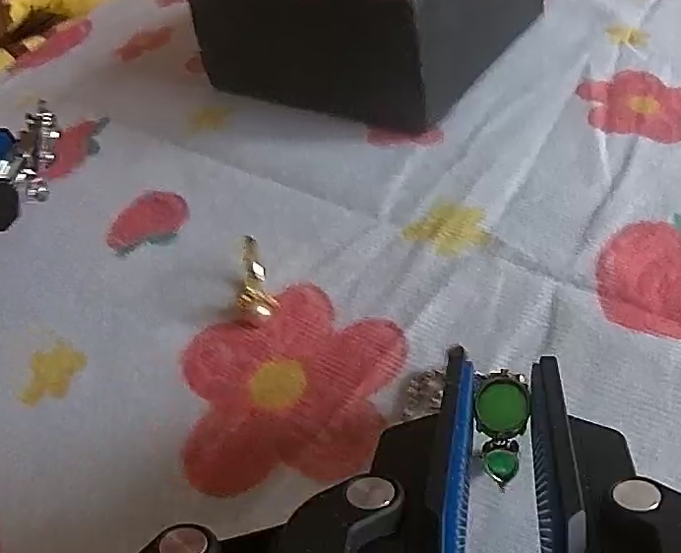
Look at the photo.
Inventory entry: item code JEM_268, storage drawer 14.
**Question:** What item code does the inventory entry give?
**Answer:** JEM_268

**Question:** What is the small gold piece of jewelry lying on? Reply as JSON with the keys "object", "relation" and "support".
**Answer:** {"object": "small gold piece of jewelry", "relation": "on", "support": "floral cloth"}

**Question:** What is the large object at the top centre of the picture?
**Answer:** A dark box

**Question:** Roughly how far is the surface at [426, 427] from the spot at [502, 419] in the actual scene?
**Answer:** About 1.8 centimetres.

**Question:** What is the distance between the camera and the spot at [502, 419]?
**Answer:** About 10.8 centimetres.

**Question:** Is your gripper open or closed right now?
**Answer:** Your gripper is partly open, with a gap between its two jaws.

